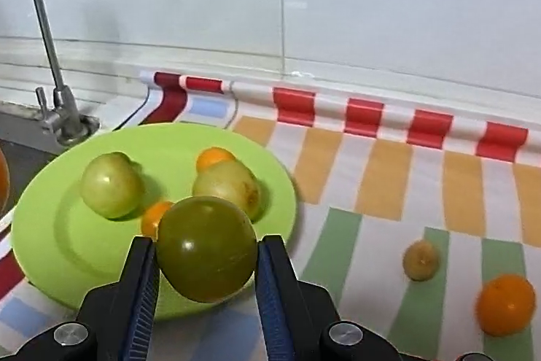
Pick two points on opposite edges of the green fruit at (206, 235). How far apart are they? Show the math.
Actual span ≈ 2.9 cm
Edge pixels: (206, 196), (206, 302)
Span in pixels = 302 − 196 = 106 px
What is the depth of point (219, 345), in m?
0.248
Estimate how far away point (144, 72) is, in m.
0.495
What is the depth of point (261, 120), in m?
0.460
